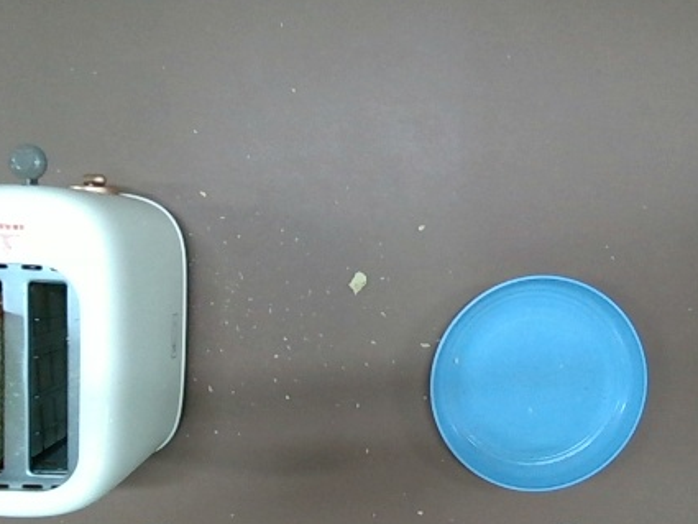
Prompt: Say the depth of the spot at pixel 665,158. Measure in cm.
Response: About 56.7 cm from the camera.

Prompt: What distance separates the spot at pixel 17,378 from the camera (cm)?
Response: Approximately 43.3 cm.

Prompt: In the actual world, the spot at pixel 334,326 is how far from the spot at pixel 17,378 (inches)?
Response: 10.0 in or so.

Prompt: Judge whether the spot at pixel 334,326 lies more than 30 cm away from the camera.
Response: yes

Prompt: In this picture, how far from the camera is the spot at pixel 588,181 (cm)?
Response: The spot at pixel 588,181 sits about 57.0 cm away.

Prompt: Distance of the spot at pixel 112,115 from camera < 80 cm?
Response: yes

